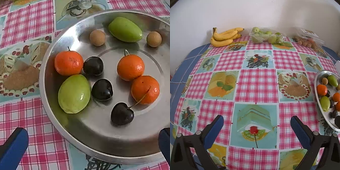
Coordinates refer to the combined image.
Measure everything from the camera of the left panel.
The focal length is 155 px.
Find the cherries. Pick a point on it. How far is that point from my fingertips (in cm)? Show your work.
Where the fingertips would meet: at (93, 127), depth ≈ 12.9 cm
Cherries: at (122, 114), depth ≈ 17.4 cm
Ahead = object depth - fingertip depth = 17.4 - 12.9 = 4.5 cm
Right of the fingertips ≈ 3.3 cm
Down from the fingertips ≈ -0.2 cm
Total distance = sqrt(ahead^2 + right^2 + down^2) = sqrt(4.5^2 + 3.3^2 + (-0.2)^2) = 5.6 cm
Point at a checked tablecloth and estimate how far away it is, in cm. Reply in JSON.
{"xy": [33, 22], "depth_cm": 29.0}
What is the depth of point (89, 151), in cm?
14.6
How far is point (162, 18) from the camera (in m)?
0.221
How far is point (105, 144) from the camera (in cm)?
16.6
